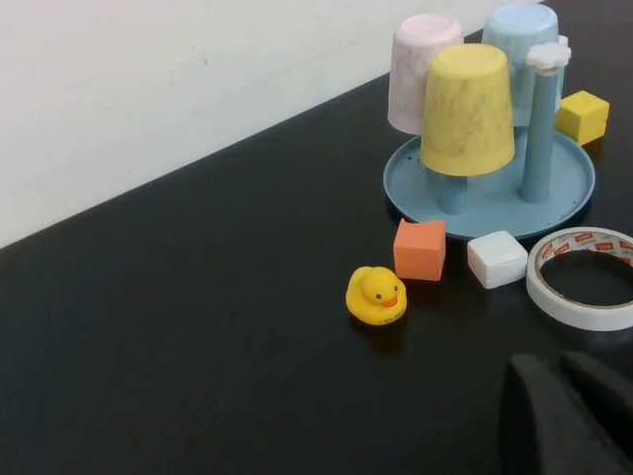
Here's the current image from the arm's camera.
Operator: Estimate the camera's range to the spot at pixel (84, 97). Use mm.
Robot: 580
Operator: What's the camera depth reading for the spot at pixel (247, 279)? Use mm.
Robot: 519
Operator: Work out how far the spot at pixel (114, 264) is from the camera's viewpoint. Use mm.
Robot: 553
